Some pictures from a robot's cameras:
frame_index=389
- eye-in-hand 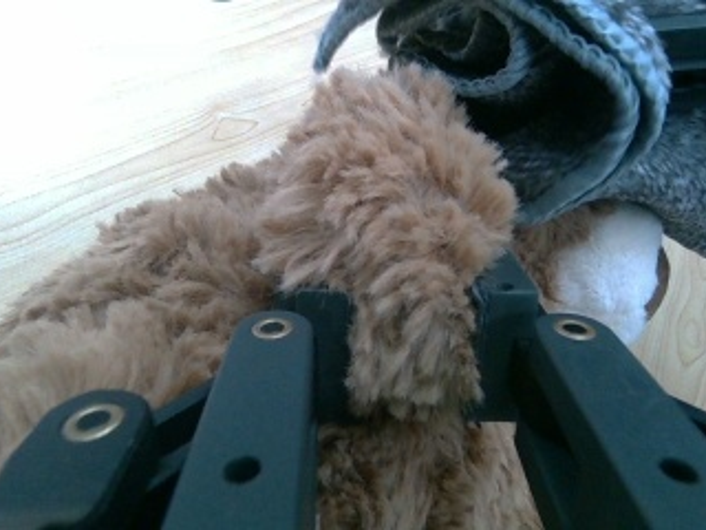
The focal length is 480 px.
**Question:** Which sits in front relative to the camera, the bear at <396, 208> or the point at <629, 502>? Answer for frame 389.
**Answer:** The point at <629, 502> sits closer.

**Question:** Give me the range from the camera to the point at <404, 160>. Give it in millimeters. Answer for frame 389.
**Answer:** Depth: 93 millimetres.

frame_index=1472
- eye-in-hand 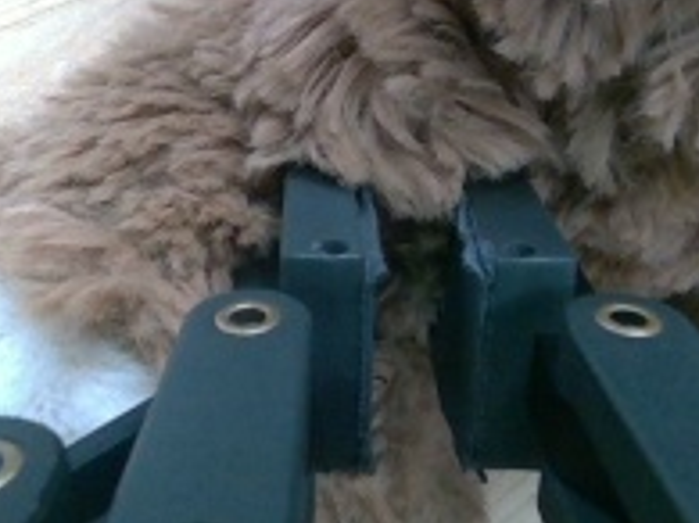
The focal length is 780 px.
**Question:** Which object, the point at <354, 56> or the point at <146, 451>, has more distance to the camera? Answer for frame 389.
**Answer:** Probably the point at <354, 56>.

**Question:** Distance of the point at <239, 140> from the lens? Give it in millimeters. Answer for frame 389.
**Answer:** About 266 millimetres from the camera.

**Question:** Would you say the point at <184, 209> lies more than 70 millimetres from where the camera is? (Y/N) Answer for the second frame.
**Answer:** Y

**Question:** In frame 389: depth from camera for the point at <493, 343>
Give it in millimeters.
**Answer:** Close to 83 millimetres.

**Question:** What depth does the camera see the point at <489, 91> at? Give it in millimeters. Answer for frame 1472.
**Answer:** Depth: 97 millimetres.

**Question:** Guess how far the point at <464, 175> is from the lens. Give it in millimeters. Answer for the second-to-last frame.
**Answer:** Around 90 millimetres.

